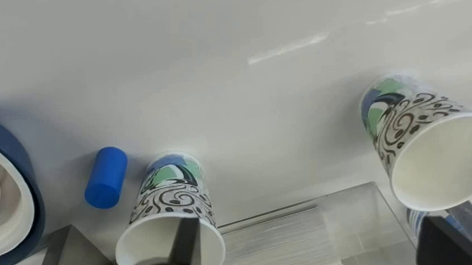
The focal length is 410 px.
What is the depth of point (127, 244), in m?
0.327
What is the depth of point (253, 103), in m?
0.382
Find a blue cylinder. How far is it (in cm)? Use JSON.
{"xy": [102, 194], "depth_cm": 35.2}
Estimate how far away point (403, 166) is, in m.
0.365
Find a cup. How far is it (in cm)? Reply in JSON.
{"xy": [439, 142], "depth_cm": 36.6}
